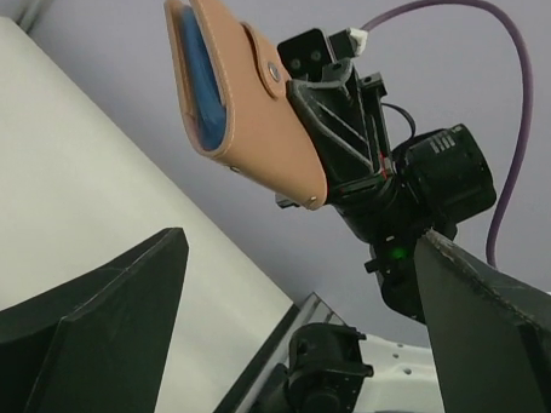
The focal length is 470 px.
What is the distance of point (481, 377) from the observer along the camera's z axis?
0.09 metres

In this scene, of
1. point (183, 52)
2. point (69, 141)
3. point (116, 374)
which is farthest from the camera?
point (69, 141)

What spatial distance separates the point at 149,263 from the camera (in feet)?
0.38

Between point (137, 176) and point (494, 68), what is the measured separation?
559mm

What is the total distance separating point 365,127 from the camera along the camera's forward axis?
302 millimetres

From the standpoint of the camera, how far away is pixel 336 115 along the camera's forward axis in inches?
11.96

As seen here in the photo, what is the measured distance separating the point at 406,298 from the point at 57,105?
2.025 feet

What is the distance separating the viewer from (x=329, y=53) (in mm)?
366

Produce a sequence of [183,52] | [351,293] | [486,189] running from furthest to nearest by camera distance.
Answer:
[351,293]
[486,189]
[183,52]

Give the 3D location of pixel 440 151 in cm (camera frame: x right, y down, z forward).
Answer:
(12.8, -4.2, 36.0)

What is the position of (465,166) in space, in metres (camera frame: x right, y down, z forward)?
(0.146, -0.031, 0.355)

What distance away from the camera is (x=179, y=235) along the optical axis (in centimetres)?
14.3

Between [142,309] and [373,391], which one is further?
[373,391]

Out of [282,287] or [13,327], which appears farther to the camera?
[282,287]

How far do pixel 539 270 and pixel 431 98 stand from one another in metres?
0.31

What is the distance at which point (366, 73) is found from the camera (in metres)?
0.72

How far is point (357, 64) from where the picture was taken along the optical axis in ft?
2.36

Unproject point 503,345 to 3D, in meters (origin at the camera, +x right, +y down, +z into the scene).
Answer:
(0.041, 0.025, 0.084)

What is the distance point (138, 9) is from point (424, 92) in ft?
1.67

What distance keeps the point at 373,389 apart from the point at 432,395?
64 mm

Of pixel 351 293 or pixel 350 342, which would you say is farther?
pixel 351 293

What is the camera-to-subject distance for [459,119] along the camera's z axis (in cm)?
69.0

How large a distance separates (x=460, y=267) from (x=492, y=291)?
0.02 meters
